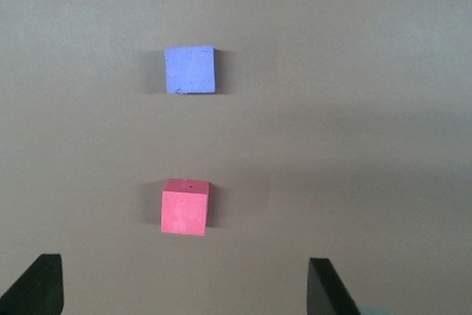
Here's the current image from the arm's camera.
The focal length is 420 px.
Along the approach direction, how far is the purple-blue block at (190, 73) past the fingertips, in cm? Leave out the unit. 37.7
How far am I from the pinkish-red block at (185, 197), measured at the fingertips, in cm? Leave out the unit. 39.3
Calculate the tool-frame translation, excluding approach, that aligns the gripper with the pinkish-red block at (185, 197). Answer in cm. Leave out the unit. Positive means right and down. [-2.6, 6.9]
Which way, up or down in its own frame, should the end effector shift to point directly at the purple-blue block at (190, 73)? up
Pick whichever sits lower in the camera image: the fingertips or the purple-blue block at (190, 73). the fingertips
